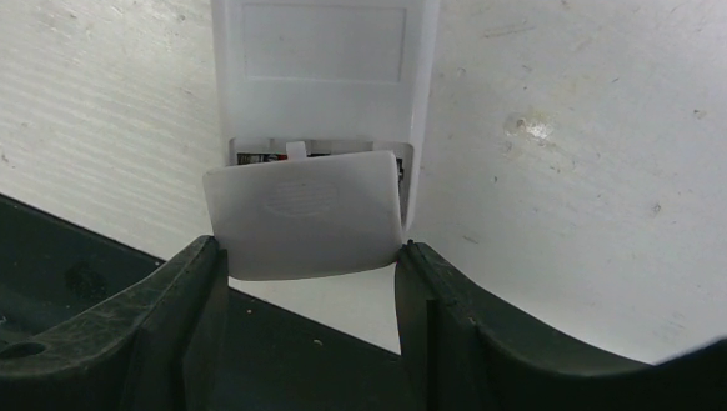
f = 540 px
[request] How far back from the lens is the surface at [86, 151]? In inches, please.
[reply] About 6.2 in.
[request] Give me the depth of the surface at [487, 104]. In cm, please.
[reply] I'd say 15.6 cm.
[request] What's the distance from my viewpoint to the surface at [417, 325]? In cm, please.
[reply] The surface at [417, 325] sits about 13.2 cm away.
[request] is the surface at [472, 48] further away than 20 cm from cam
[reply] No.
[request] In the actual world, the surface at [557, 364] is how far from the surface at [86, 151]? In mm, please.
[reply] Around 145 mm, point to point.
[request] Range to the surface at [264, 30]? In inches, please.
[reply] Looks like 4.9 in.
